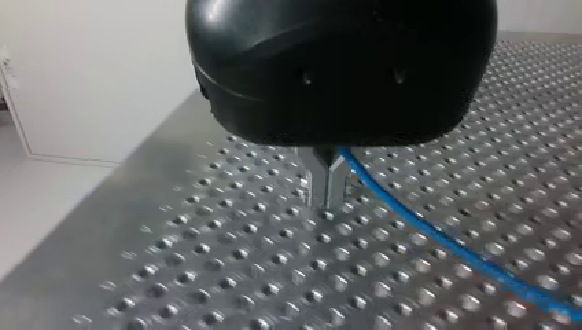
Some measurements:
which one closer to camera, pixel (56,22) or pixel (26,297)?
pixel (26,297)
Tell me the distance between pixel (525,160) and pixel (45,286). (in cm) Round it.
31 centimeters
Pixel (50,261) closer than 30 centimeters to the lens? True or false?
true
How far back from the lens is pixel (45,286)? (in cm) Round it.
19 centimeters
